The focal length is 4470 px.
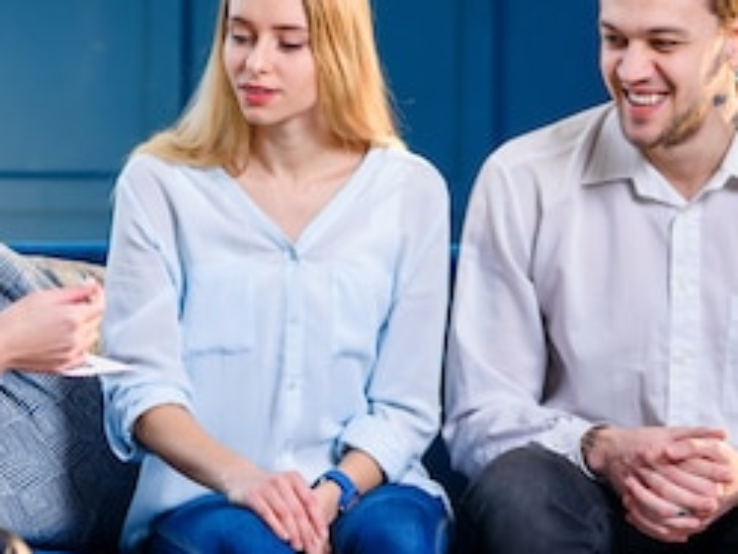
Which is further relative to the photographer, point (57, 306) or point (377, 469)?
point (377, 469)

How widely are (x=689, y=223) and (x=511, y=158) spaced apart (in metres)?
0.26

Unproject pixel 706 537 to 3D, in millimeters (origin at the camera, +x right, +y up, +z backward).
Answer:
(399, -308, -5295)

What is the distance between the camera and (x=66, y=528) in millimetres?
5548

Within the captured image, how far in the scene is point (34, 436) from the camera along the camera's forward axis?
220 inches

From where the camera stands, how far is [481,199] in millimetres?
5600

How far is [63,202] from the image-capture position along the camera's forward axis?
29.0 ft

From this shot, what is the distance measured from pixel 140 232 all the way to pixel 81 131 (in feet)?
11.1

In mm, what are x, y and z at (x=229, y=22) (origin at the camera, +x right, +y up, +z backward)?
(-172, 316, -5533)

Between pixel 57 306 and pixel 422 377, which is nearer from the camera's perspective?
pixel 57 306

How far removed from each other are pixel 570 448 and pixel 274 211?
507 millimetres

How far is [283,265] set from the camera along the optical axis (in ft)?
17.9

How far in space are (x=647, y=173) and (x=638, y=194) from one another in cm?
3

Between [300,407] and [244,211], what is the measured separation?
27cm

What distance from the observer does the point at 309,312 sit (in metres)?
5.43

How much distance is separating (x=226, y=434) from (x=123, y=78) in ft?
11.5

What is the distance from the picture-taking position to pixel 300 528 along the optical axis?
4920 millimetres

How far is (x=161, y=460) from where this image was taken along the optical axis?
209 inches

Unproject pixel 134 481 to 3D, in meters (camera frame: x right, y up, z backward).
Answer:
(-0.30, -0.26, -5.67)

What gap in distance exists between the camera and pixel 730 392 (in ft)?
18.0

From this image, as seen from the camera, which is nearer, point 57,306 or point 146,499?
point 57,306
